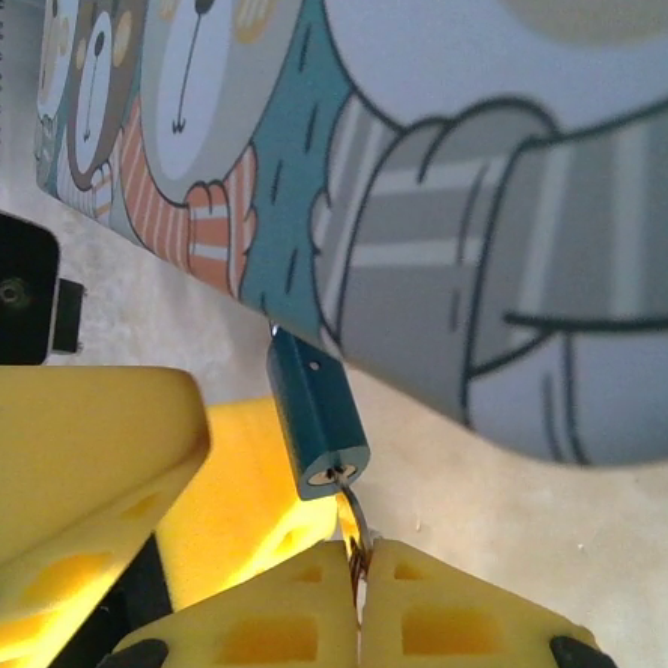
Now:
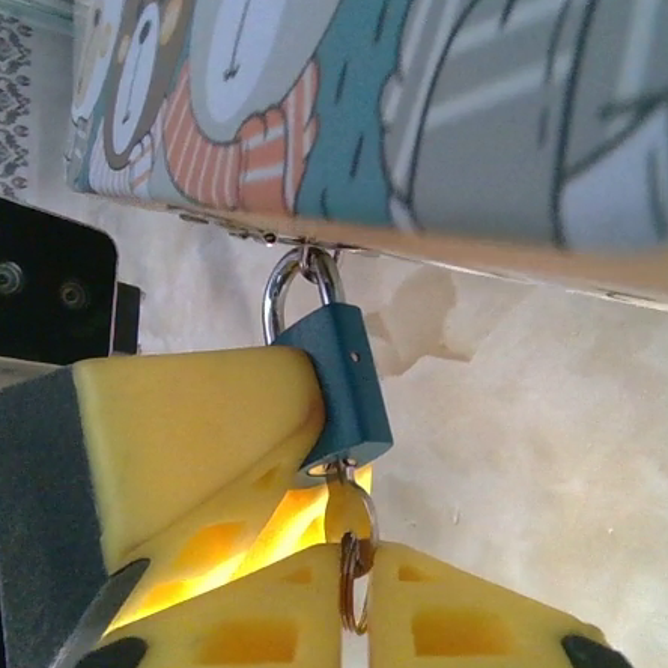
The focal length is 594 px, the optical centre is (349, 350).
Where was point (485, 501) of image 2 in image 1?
[449, 508]
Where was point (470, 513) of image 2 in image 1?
[433, 520]
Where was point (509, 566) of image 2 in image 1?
hidden
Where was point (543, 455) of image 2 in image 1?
[511, 460]
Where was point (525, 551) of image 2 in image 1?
[490, 563]
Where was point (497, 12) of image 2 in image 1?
moved
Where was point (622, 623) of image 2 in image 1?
hidden
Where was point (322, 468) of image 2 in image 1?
moved
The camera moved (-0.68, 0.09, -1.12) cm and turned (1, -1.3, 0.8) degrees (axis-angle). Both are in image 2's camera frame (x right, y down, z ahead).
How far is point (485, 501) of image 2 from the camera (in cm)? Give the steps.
Match in image 1: (449, 508)
Lens distortion: small
Without the rotation = (449, 508) rotated by (-1, 1.3, -0.8) degrees = (466, 518)
Disparity in x = 466 - 485 = -19 px
Pixels from centre = 466 - 349 = 117 px
Depth = (focal length * move right - pixels from centre * move ahead) / disparity = (594 * (-0.68) - 117 * (-1.12)) / (-19) = (-403.92 - (-131.04)) / (-19) = -272.88 / (-19) = 14.4 cm
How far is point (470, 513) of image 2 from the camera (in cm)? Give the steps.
Match in image 1: (433, 520)
Lens distortion: small
Without the rotation = (433, 520) rotated by (-1, 1.3, -0.8) degrees = (450, 531)
Disparity in x = 450 - 470 = -20 px
Pixels from centre = 450 - 349 = 101 px
Depth = (focal length * move right - pixels from centre * move ahead) / disparity = (594 * (-0.68) - 101 * (-1.12)) / (-20) = (-403.92 - (-113.12)) / (-20) = -290.8 / (-20) = 14.5 cm
